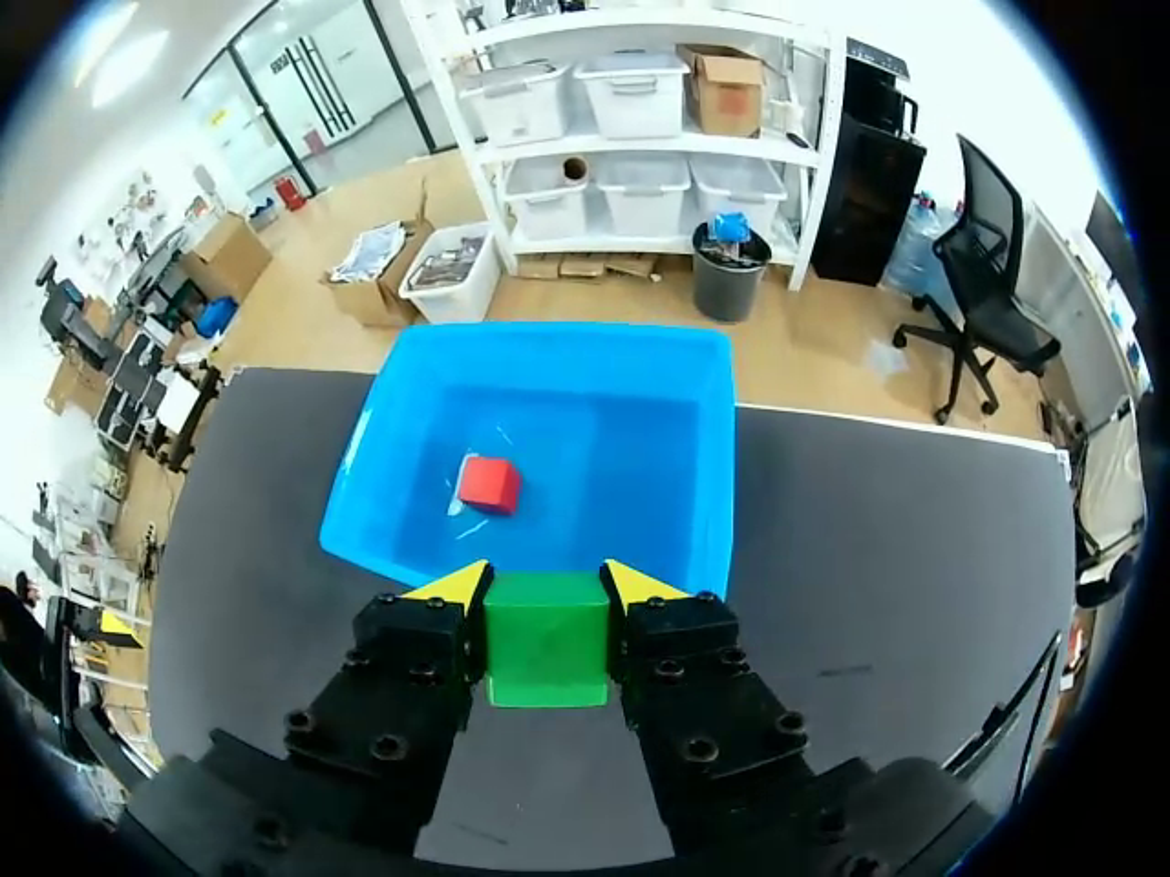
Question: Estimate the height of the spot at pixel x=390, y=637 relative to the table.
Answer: Relative to the table, the height of the spot at pixel x=390, y=637 is 170mm.

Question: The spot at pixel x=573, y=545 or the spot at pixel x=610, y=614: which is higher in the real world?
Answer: The one that's higher is the spot at pixel x=610, y=614.

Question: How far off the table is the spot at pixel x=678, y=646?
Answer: Measured up from the table, the spot at pixel x=678, y=646 is at 157mm.

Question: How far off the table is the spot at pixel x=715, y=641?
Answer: Measured up from the table, the spot at pixel x=715, y=641 is at 155mm.

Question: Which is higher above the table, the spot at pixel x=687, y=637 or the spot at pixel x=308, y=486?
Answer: Of the spot at pixel x=687, y=637 and the spot at pixel x=308, y=486, the spot at pixel x=687, y=637 is higher.

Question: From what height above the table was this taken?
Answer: The camera is 242mm above the table.

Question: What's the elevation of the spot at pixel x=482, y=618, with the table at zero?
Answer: Relative to the table, the height of the spot at pixel x=482, y=618 is 149mm.

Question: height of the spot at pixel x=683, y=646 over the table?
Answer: The spot at pixel x=683, y=646 is 157mm above the table.

